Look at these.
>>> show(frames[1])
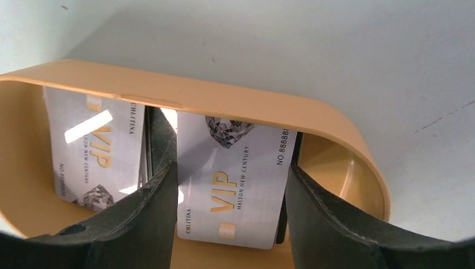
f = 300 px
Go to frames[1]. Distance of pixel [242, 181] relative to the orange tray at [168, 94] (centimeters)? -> 5.6 cm
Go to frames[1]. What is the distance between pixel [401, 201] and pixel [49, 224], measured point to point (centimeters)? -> 19.7 cm
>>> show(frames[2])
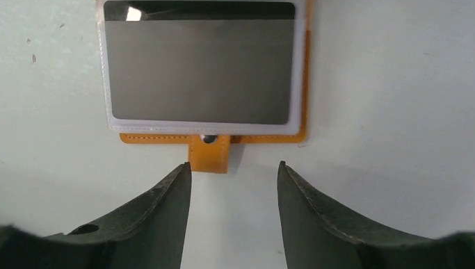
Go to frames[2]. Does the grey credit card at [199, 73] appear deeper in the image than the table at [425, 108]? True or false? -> False
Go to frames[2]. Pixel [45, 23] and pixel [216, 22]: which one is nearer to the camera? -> Pixel [216, 22]
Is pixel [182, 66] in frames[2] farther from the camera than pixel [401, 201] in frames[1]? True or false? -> False
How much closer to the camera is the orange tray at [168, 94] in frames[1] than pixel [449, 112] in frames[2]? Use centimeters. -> 4.2 cm
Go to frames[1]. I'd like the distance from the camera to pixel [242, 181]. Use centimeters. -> 14.6 cm
